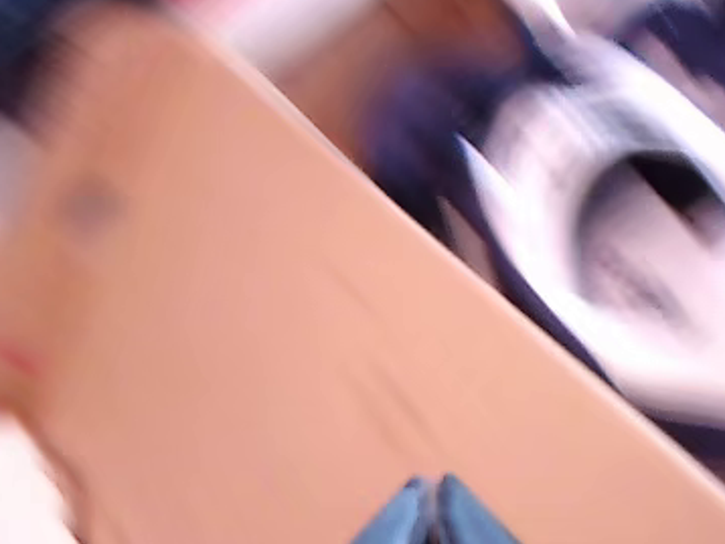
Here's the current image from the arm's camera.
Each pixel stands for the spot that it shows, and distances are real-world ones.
The distance of the spot at (63, 276) from the spot at (715, 225) is about 29.7 cm.
Looking at the spot at (108, 259) and the spot at (715, 225), the camera sits closer to the spot at (715, 225).
Of the two, the spot at (519, 205) and the spot at (574, 510), the one nearest the camera is the spot at (574, 510).
